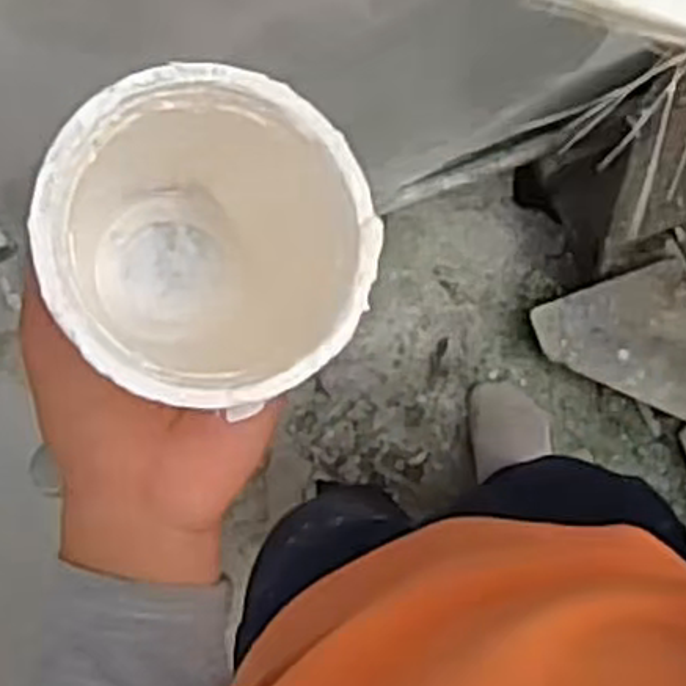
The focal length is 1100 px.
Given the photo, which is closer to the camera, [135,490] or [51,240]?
[51,240]

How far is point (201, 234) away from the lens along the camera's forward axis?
15.87 inches

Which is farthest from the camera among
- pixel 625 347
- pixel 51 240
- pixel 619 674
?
pixel 625 347

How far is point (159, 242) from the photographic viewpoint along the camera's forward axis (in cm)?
40.1

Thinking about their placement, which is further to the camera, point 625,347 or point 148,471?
point 625,347

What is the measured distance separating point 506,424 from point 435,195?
0.984 feet

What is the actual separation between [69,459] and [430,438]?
1053 millimetres

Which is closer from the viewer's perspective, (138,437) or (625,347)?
(138,437)

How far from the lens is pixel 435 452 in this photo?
1.400 metres

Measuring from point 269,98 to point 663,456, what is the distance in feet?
3.938

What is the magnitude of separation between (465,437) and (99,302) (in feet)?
3.403

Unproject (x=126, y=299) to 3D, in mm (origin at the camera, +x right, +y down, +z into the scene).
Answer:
(-78, -16, 399)

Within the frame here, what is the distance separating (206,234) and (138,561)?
0.120 meters

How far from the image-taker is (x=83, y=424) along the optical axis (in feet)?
1.213

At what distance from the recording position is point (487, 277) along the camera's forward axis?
1.397 meters

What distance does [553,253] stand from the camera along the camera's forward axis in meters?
1.431

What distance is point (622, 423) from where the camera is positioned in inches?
55.45

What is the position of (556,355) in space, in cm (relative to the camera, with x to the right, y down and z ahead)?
(26.0, 1.6, 133.2)

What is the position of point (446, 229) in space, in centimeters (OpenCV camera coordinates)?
(13.0, -14.2, 138.8)

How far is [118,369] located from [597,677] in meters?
0.180

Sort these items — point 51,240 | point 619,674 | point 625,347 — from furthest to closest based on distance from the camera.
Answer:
point 625,347 > point 619,674 > point 51,240

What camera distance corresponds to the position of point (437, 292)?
4.586 ft

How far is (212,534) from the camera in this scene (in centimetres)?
38.6
